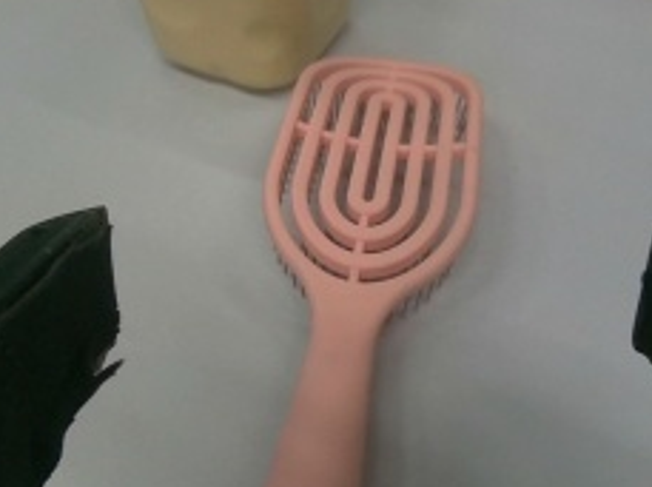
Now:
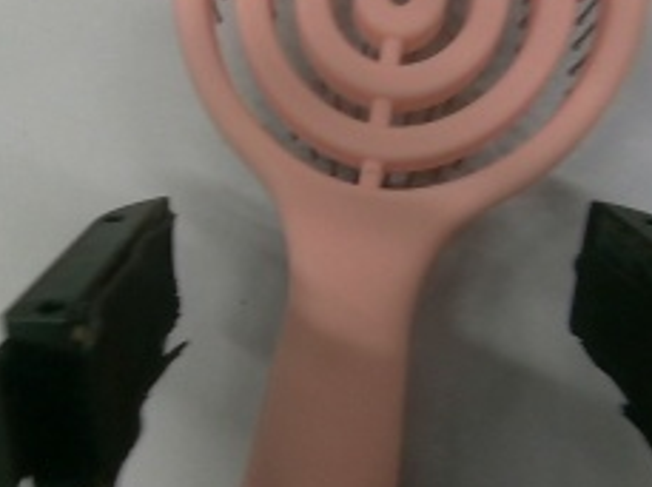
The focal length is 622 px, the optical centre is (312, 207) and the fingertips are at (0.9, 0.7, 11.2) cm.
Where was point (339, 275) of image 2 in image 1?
[337, 323]
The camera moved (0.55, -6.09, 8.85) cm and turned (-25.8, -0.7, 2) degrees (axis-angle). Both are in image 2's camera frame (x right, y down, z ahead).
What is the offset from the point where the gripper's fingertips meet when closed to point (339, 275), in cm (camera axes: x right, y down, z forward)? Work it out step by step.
In image 1: (337, 323)
Lens distortion: small
Without the rotation = (337, 323) rotated by (25.8, 0.7, -2) degrees = (344, 37)
Parallax in y = 37 − 275 = -238 px
Pixels from centre = 37 − 207 = -170 px
Depth = (focal length × move down − pixels from centre × move ahead) ÷ parallax = (622 × (-6.09) − (-170) × 8.85) ÷ (-238) = (-3787.98 − (-1504.5)) ÷ (-238) = -2283.48 ÷ (-238) = 9.6 cm
Right of the camera = (x − centre x) × depth ÷ focal length = (339 − 312) × 9.6 ÷ 622 = 0.4 cm
Down from the camera = (y − centre y) × depth ÷ focal length = (275 − 207) × 9.6 ÷ 622 = 1.0 cm
Offset = (right, down, depth) − fingertips = (0.4, 1.0, 9.6) − (0.9, 0.7, 11.2) = (-0.5, 0.3, -1.6) cm
Would closing now pinch that exact spot? yes
